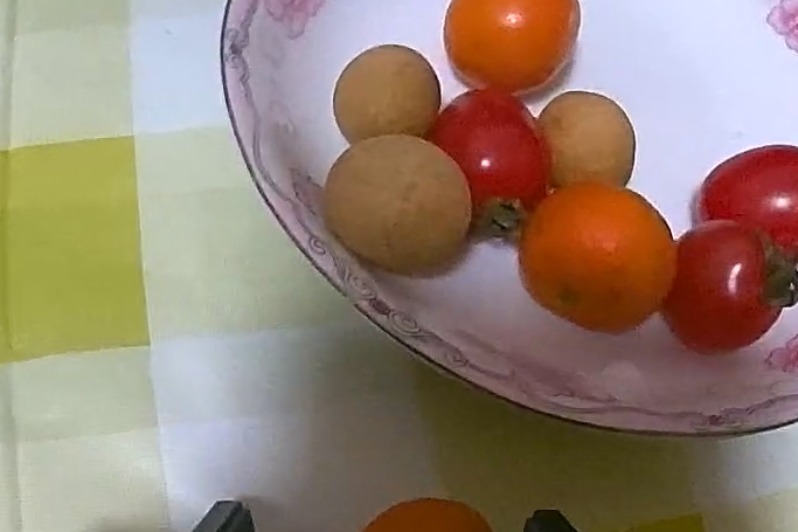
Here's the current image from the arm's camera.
**open gripper how much for the small orange fruit at column 596, row 251 (cm)?**
About 3 cm

**For the log: distance between the tomato at column 778, row 188 and the flowered white bowl at column 720, row 35 (cm)?**
About 7 cm

**What is the distance between the camera and the tomato at column 778, row 188 (cm)?**
About 19 cm

